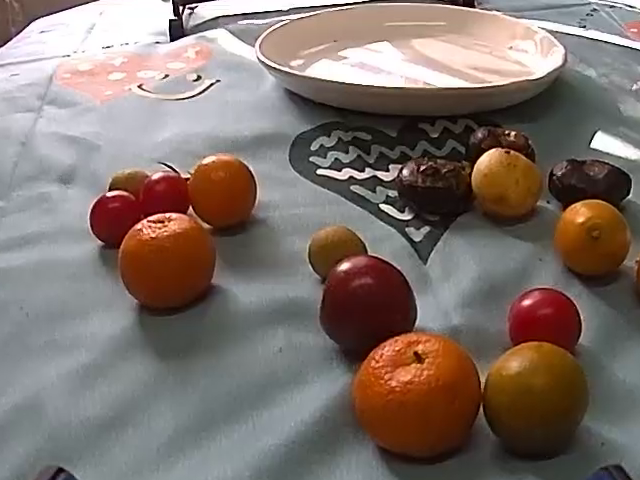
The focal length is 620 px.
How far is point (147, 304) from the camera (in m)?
0.28
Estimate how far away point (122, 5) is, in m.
0.79
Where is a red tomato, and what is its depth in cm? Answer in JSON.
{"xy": [538, 316], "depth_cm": 23.3}
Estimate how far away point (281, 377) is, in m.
0.24
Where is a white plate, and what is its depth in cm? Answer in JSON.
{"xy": [393, 59], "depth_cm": 51.3}
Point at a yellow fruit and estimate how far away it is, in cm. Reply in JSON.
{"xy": [505, 181], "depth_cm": 30.8}
